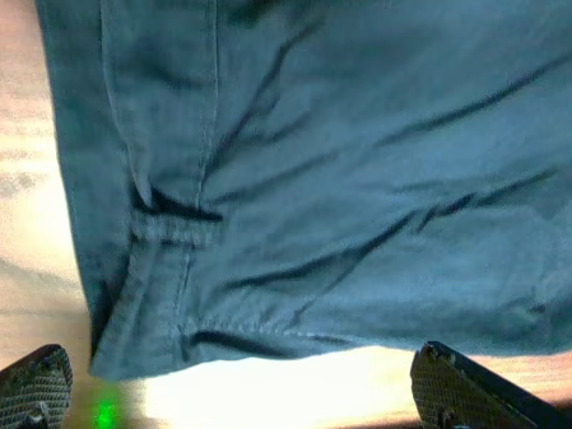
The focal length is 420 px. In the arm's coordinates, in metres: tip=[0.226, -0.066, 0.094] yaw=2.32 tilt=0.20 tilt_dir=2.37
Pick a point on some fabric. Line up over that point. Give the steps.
Fabric: at (354, 154)
Where the gripper would land: (194, 192)
Error right in the image ≈ 0.076 m
Error up in the image ≈ 0.014 m
Image right, in the arm's axes = (cos(yaw), sin(yaw)) = (cos(2.32), sin(2.32)) = (-0.681, 0.732)
Image up, in the arm's axes = (-sin(yaw), cos(yaw)) = (-0.732, -0.681)
Move = error right × image right + error up × image up = 0.076 × (-0.681, 0.732) + 0.014 × (-0.732, -0.681) = (-0.062, 0.046) m
New position = tip + move = (0.226, -0.066) + (-0.062, 0.046) = (0.164, -0.020) m
Distance to move = √((-0.062)² + 0.046²) = 0.077 m
Lined up before the move (within 0.02 m)? 0.077 ≥ 0.02, so no
